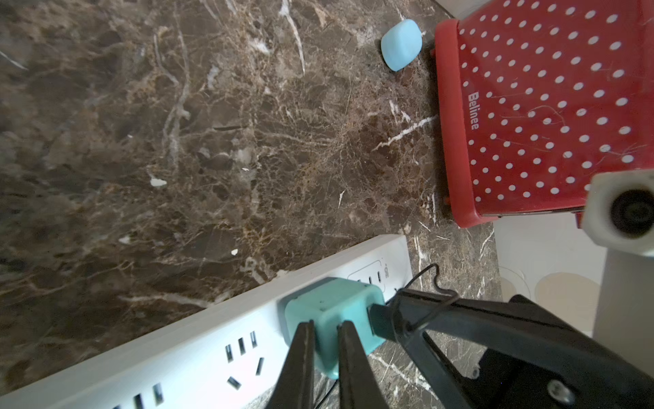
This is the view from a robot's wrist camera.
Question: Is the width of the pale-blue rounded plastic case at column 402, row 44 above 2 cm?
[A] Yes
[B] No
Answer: A

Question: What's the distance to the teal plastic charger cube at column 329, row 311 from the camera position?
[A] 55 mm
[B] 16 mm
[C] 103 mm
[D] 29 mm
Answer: C

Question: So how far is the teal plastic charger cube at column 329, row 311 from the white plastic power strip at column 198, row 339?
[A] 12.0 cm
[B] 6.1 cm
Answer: B

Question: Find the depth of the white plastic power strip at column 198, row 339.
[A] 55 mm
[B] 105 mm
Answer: B

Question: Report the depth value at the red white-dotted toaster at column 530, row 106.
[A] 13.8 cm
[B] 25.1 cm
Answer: B

